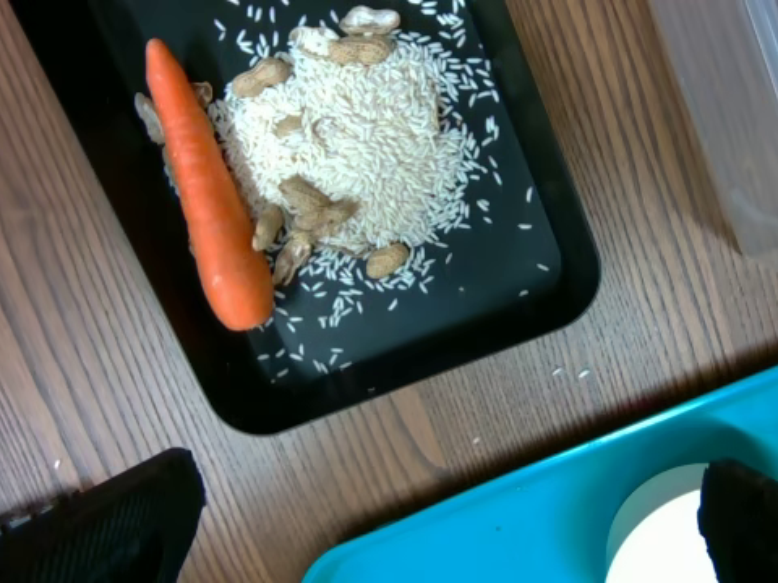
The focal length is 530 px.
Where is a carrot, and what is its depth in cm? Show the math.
Position in the image: (232, 266)
Edges: (156, 40), (251, 326)
Size in pixels = √((251 - 156)² + (326 - 40)²) = 301 px
Actual size ≈ 13.4 cm
Depth = focal length · actual size / size in pixels = 530 · 13.4 / 301 = 23.6 cm
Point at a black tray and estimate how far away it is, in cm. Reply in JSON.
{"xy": [459, 323], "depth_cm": 26.8}
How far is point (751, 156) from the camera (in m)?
0.201
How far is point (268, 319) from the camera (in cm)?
27.2
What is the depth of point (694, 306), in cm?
26.5
